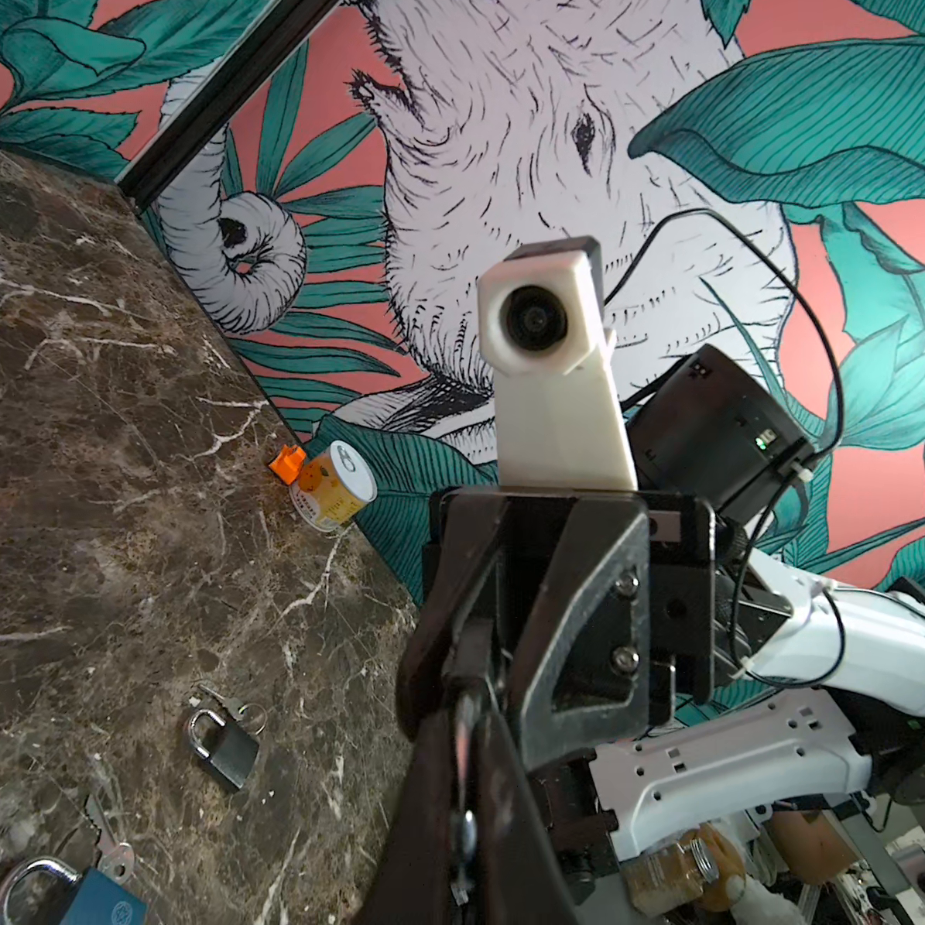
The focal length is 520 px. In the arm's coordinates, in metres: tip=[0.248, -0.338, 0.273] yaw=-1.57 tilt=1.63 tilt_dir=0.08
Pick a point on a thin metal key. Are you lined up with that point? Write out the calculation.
Thin metal key: pixel (463, 833)
Spot straight below the gripper: below the picture
Error right in the picture ~ -0.010 m
Error up in the picture ~ -0.024 m, ignoring height (the point only appears above the landing spot because of the viewpoint)
Picture right, in the arm's axes = (cos(yaw), sin(yaw)) = (cos(-1.57), sin(-1.57)) = (0.001, -1.000)
Picture up, in the arm's axes = (-sin(yaw), cos(yaw)) = (1.000, 0.001)
Move = error right * picture right + error up * picture up = -0.010 * (0.001, -1.000) + (-0.024) * (1.000, 0.001) = (-0.024, 0.010) m
Goal = tip + move = (0.248, -0.338) + (-0.024, 0.010) = (0.224, -0.328) m
Distance to move = sqrt((-0.024)**2 + 0.010**2) = 0.026 m
Lined up (within 0.02 m)? 0.026 >= 0.02, so no
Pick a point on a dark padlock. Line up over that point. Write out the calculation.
Dark padlock: pixel (223, 744)
Spot straight below the gripper: below the picture
Error right in the picture ~ 0.062 m
Error up in the picture ~ 0.181 m
Picture right, in the arm's axes = (cos(yaw), sin(yaw)) = (cos(-1.57), sin(-1.57)) = (0.001, -1.000)
Picture up, in the arm's axes = (-sin(yaw), cos(yaw)) = (1.000, 0.001)
Move = error right * picture right + error up * picture up = 0.062 * (0.001, -1.000) + 0.181 * (1.000, 0.001) = (0.181, -0.062) m
Goal = tip + move = (0.248, -0.338) + (0.181, -0.062) = (0.429, -0.400) m
Distance to move = sqrt(0.181**2 + (-0.062)**2) = 0.191 m
Lined up already (within 0.02 m)? 0.191 >= 0.02, so no
